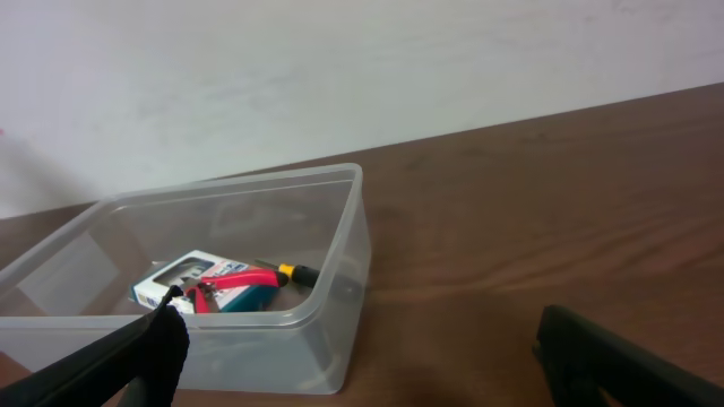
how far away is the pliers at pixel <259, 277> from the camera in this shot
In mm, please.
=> 350 mm.
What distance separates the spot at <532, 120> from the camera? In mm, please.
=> 572 mm.
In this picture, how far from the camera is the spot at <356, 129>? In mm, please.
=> 606 mm.
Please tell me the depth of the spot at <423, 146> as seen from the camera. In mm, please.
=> 583 mm.
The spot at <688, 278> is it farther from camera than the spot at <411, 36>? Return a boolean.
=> False
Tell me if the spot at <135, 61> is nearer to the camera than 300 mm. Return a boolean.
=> False
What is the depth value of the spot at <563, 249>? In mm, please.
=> 329 mm.
